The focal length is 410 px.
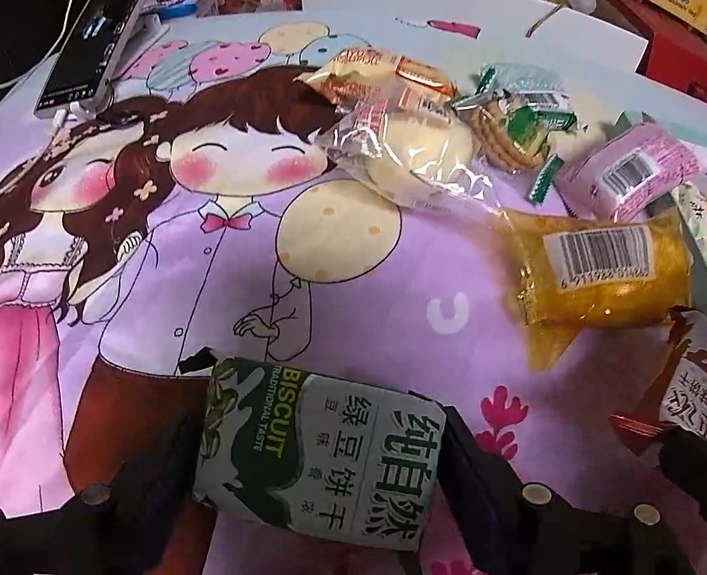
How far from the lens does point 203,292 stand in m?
0.18

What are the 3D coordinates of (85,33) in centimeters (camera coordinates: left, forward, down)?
(23.0, 25.7, -23.5)

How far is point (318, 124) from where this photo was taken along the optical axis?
0.24 metres

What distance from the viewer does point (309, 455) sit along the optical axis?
0.09m

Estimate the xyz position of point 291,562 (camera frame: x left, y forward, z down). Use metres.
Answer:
(0.021, 0.130, 0.104)

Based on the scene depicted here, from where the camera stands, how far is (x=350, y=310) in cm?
18.2

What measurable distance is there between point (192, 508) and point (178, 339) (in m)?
0.07

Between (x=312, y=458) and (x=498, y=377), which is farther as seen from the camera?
(x=498, y=377)

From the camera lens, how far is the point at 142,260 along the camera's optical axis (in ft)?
0.62

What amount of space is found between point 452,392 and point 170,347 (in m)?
0.12

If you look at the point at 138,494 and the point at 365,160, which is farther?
the point at 365,160

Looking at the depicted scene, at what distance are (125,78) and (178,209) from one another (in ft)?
0.60

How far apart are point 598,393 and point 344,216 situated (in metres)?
0.15

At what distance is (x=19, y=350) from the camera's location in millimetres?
159

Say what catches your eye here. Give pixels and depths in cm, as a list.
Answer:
- cartoon-printed tablecloth (153, 276): 18.5 cm
- green-and-white biscuit pack (324, 460): 9.3 cm

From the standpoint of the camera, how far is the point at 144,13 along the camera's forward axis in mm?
340

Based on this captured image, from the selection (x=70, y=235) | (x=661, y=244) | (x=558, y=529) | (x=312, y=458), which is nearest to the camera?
(x=558, y=529)

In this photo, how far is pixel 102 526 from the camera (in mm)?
60
